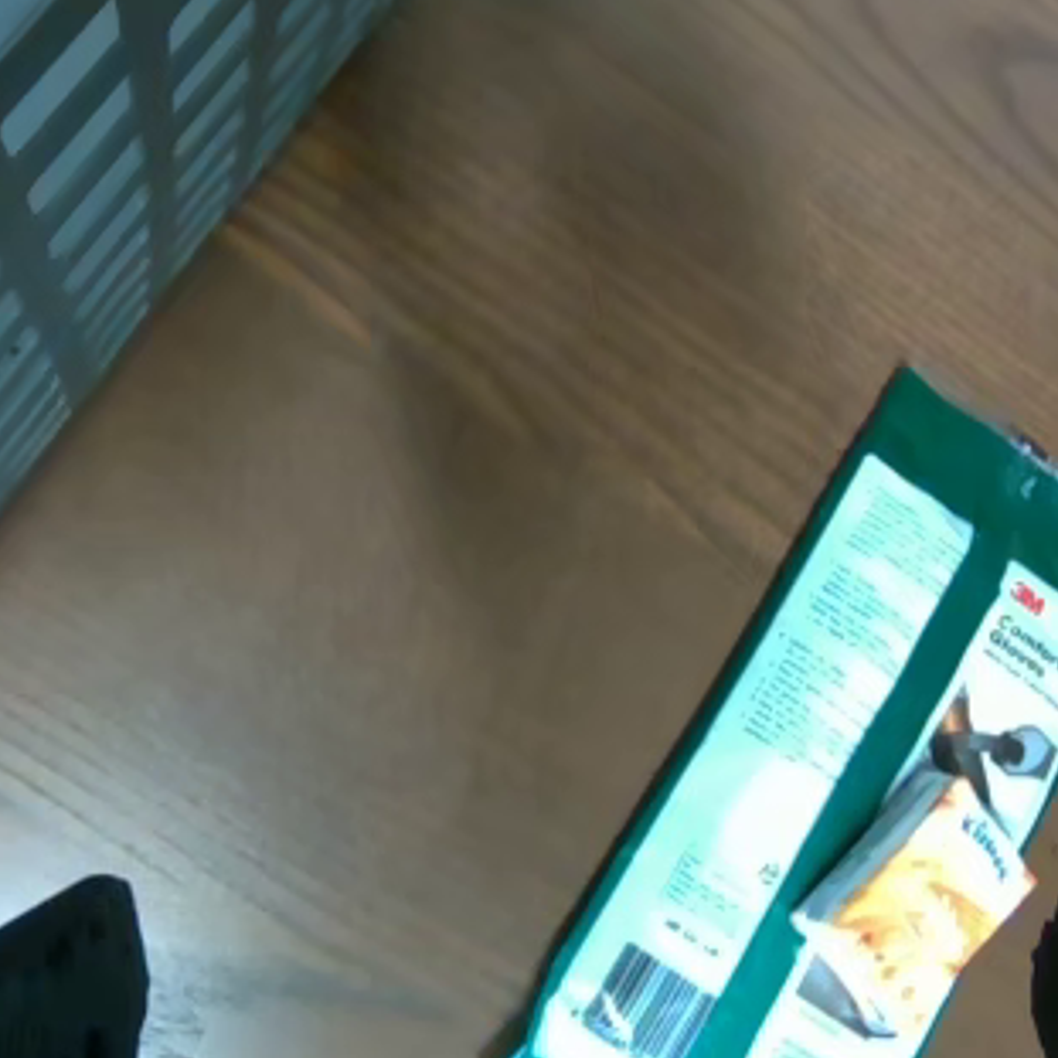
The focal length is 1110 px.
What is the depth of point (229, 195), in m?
0.310
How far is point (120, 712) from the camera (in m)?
0.340
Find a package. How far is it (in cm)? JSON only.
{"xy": [923, 661], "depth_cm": 40.5}
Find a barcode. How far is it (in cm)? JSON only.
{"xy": [644, 1015], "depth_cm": 36.0}
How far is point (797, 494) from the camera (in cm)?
41.3
